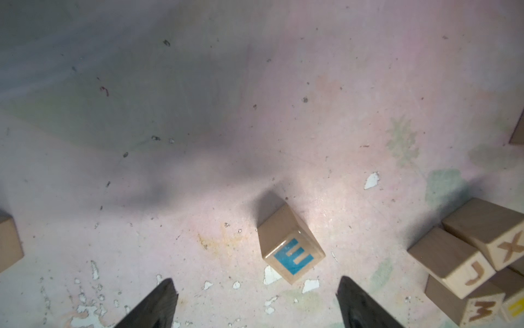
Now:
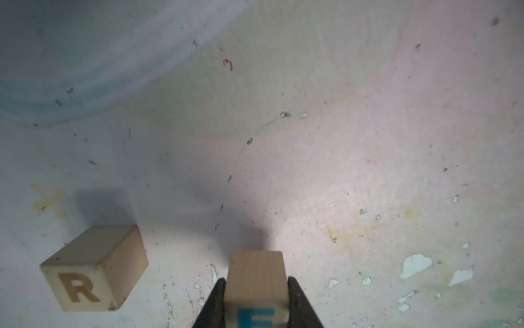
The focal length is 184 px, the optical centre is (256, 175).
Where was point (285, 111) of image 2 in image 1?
[155, 135]
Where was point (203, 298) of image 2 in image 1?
[84, 294]
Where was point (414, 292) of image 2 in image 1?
[276, 296]
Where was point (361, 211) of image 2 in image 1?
[225, 224]
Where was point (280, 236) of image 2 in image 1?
[157, 239]
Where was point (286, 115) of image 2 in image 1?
[156, 138]
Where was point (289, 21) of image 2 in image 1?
[155, 69]
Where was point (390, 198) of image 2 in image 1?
[248, 215]
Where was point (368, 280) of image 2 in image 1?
[237, 284]
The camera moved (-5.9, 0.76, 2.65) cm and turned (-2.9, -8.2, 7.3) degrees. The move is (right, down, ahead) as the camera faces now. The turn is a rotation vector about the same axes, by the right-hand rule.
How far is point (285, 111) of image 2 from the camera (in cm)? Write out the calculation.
Match in image 1: (155, 135)
Lens distortion: small
With the camera's turn undone = (155, 135) rotated by (2.9, 8.2, -7.3) degrees = (182, 139)
Disparity in x = 182 − 285 = -103 px
Pixels from centre = 182 − 256 = -74 px
Depth = (focal length × move right − pixels from centre × move ahead) / disparity = (184 × (-5.9) − (-74) × 2.65) / (-103) = (-1085.6 − (-196.1)) / (-103) = -889.5 / (-103) = 8.6 cm
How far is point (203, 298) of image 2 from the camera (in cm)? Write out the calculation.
Match in image 1: (84, 294)
Lens distortion: small, but non-square pixels can throw off triangulation
Depth by eye ≈ 12.9 cm
